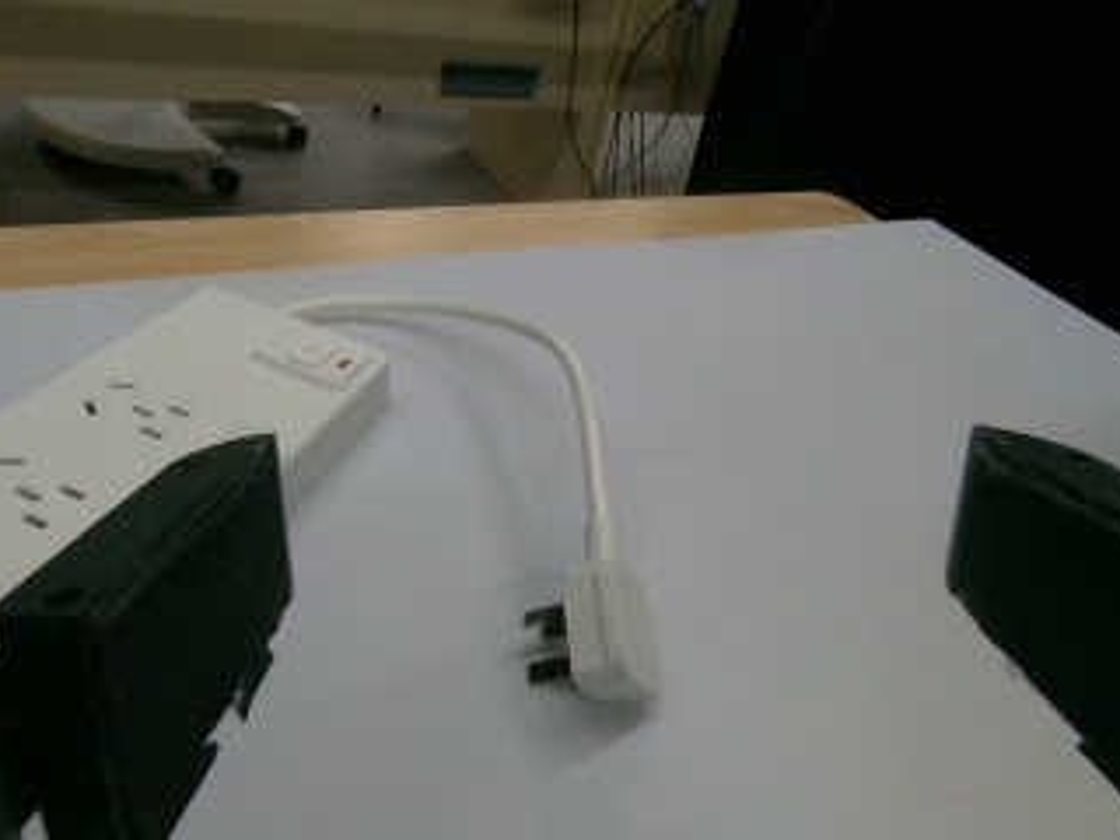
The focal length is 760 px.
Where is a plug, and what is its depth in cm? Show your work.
Position in the image: (596, 621)
Edge pixels: (588, 565), (596, 698)
Size in the image = sqrt((596 - 588)^2 + (698 - 565)^2) = 133 px
Physical size: about 3.6 cm
Distance = focal length * physical size / size in the image = 760 * 3.6 / 133 = 20.6 cm
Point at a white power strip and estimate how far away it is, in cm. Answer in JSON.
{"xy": [225, 372], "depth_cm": 27.3}
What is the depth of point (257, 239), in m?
0.44
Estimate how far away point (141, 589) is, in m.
0.06
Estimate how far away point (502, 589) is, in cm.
25.5
